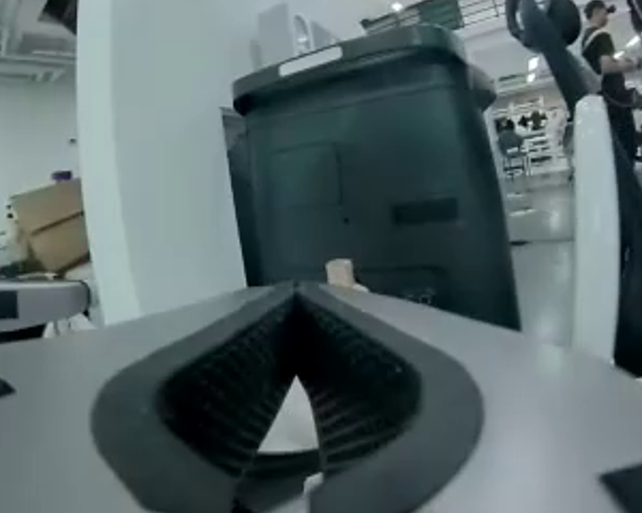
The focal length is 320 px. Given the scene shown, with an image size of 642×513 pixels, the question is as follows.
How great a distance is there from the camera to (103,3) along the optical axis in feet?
1.297

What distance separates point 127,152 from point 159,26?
26.9 centimetres

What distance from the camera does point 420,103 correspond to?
54.0 centimetres

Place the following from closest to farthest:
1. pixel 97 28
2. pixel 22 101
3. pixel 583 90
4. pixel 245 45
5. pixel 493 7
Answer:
1. pixel 583 90
2. pixel 97 28
3. pixel 245 45
4. pixel 22 101
5. pixel 493 7

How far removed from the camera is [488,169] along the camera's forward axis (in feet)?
1.851

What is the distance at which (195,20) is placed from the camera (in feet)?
1.756

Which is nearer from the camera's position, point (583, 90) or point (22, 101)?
point (583, 90)

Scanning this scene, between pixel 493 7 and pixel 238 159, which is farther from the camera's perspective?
pixel 493 7

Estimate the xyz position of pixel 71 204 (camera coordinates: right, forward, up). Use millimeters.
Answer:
(-1367, 1508, 192)

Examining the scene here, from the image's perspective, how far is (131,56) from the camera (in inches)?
17.29

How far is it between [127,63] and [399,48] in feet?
1.621

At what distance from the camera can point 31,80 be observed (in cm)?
260.7

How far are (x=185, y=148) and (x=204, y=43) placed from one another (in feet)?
0.823

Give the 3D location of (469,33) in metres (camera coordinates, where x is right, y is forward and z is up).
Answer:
(2.751, 4.465, 3.666)

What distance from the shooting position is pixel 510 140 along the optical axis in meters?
4.521

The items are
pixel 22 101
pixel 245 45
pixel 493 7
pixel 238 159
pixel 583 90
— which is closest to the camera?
pixel 583 90

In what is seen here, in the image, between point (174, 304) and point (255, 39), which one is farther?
point (255, 39)

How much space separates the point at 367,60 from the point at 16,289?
23.03 inches

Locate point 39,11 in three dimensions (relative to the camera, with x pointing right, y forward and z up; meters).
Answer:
(-2.391, 1.571, 1.804)

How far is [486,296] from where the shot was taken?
2.042 ft

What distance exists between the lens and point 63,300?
0.205 m

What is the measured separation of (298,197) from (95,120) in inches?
17.36

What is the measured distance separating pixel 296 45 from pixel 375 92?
180.7 centimetres
